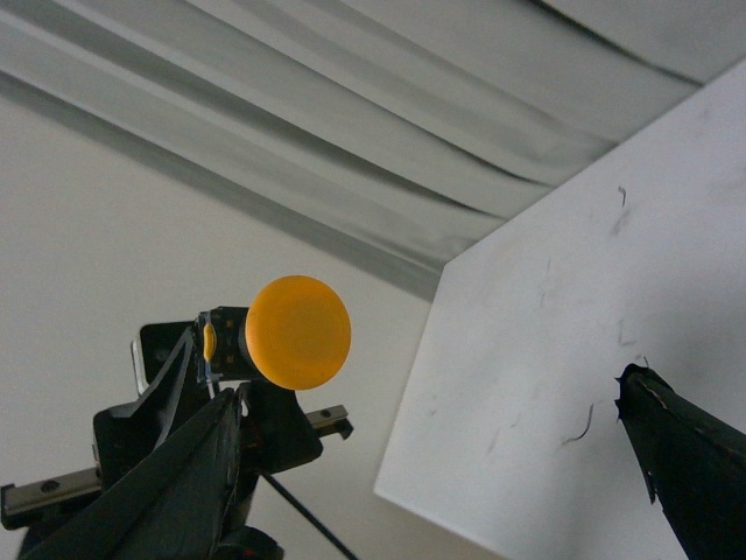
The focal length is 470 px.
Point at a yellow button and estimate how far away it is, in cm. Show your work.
Pixel: (298, 337)
Edges: (297, 275), (297, 389)
Size in pixels = 389 - 275 = 114 px
Actual size ≈ 3.5 cm
Depth = focal length · actual size / size in pixels = 470 · 3.5 / 114 = 14.4 cm
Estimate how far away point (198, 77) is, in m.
0.643
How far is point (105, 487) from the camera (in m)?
0.201
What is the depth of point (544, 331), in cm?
56.6
